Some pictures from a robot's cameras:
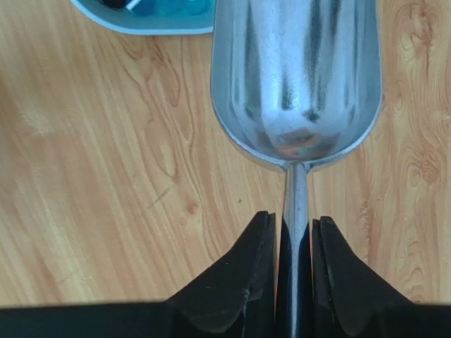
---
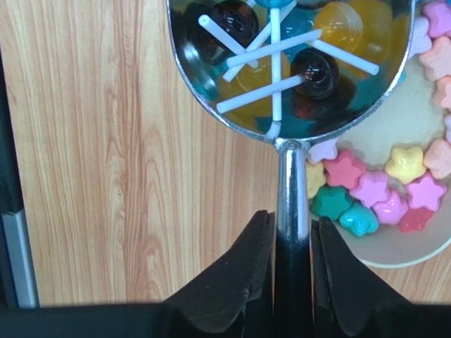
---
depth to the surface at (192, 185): 29.4 centimetres
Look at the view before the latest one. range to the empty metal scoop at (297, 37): 11.5 centimetres
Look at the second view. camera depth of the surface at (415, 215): 27.4 centimetres
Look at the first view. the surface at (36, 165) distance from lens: 32.3 centimetres
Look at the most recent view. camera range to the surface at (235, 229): 30.8 centimetres
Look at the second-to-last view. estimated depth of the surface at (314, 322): 9.0 centimetres
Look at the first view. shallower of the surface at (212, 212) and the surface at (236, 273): the surface at (236, 273)
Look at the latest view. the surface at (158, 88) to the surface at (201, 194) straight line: 7.0 centimetres
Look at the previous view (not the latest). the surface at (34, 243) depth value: 35.0 centimetres
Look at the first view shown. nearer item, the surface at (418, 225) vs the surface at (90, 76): the surface at (90, 76)
